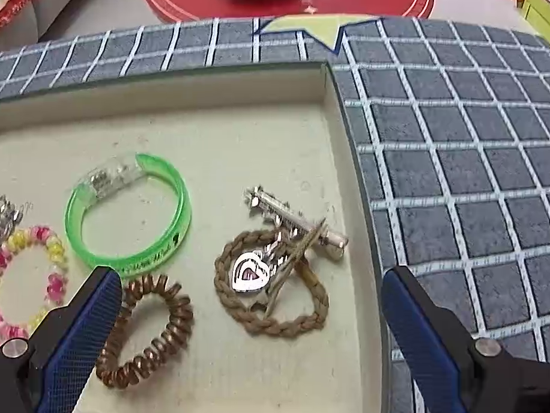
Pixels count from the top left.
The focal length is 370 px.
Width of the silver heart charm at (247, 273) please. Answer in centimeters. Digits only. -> 2.1
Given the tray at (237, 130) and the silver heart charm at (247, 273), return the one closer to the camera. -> silver heart charm
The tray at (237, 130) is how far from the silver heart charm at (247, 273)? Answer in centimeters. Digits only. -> 10.3
